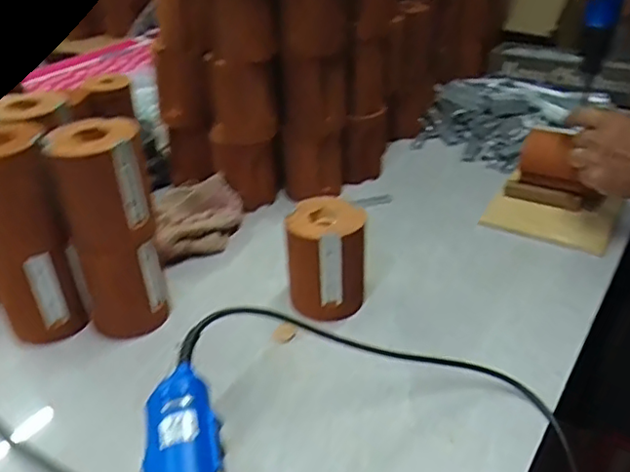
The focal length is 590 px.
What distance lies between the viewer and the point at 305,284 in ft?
1.882

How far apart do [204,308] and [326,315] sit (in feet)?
0.426

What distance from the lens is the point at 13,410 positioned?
513 millimetres

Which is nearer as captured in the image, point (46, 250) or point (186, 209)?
point (46, 250)

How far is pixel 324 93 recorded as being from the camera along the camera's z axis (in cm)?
71.5

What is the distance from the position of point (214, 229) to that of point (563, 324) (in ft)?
1.281

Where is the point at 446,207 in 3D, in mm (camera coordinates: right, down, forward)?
(167, -37, 753)

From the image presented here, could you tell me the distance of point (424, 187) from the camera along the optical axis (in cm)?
78.5

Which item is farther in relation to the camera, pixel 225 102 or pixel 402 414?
pixel 225 102

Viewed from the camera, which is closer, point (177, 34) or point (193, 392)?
point (193, 392)

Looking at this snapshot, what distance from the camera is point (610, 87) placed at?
40.93 inches

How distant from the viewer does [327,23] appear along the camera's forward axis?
666 millimetres

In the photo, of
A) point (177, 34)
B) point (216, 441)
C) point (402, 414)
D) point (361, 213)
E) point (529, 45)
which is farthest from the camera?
point (529, 45)

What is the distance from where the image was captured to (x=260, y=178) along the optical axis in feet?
2.463

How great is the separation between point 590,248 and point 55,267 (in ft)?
1.862

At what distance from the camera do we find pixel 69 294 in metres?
0.568

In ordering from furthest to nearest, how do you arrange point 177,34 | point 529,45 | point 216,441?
point 529,45 → point 177,34 → point 216,441

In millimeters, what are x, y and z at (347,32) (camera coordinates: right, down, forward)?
(38, -235, 686)

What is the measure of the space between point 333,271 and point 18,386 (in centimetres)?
30.3

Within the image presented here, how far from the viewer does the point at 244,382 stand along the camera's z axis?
0.519 m

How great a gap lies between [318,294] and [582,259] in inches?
12.05

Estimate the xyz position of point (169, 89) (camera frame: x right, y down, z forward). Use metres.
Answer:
(-0.183, -0.184, 0.746)

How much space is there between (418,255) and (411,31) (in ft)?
1.028
